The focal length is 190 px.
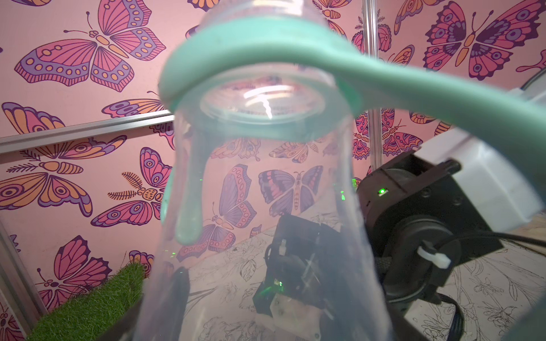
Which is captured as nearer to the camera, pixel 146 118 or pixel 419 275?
pixel 419 275

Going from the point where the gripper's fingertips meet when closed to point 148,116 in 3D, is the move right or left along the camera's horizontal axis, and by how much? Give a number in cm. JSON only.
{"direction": "left", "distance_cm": 29.3}

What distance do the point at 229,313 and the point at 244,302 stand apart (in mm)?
139

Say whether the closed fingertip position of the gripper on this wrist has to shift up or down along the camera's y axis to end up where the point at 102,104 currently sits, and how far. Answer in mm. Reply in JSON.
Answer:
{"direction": "up", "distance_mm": 193}

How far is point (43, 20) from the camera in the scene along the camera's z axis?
1.366 feet

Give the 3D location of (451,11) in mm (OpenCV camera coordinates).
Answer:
(520, -403, 530)

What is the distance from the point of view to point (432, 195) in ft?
0.40

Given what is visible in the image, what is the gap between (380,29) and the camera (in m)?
0.70

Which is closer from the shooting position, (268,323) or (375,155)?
(268,323)

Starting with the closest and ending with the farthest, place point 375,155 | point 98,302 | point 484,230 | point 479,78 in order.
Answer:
point 484,230
point 98,302
point 479,78
point 375,155

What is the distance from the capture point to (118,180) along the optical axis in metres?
0.50

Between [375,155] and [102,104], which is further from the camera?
[375,155]

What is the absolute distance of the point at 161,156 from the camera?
0.53m

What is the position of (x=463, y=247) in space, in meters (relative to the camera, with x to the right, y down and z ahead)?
(0.121, 0.046, 0.116)

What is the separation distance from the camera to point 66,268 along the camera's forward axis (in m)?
0.48

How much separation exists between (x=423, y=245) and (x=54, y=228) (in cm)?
69.4

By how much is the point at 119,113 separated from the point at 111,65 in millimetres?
109

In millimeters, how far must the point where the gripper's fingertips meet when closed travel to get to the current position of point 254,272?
103

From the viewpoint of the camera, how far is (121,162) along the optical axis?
0.49 metres

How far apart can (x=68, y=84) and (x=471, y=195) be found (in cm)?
69.1

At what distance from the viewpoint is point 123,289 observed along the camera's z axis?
0.43 meters

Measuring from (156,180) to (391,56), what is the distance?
2.897 feet

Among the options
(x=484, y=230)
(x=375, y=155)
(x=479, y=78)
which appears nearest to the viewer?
(x=484, y=230)

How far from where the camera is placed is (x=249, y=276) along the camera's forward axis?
7.59 inches

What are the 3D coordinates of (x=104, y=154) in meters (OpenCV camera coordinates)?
(-0.396, -0.029, 0.477)

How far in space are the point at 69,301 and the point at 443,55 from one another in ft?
3.80

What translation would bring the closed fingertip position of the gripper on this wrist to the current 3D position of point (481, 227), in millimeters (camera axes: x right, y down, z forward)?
(132, -16, 21)
